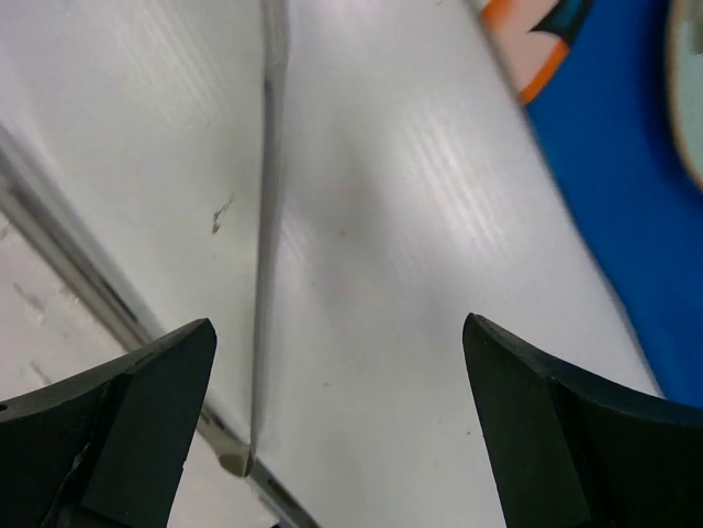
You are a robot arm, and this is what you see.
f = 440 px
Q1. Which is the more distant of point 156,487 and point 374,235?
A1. point 374,235

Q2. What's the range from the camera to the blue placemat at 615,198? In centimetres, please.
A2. 21.1

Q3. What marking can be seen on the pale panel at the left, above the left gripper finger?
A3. There is a small, dark, irregular scuff or scratch on it.

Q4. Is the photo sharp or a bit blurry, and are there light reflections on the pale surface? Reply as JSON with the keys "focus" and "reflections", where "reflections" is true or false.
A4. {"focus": "a bit blurry", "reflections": true}

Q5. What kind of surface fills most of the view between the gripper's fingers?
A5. A smooth, whitish surface

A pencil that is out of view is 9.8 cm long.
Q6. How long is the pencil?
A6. 9.8 cm

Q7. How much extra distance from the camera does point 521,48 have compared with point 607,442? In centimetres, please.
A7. 11.8

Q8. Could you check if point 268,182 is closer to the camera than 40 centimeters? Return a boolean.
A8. true

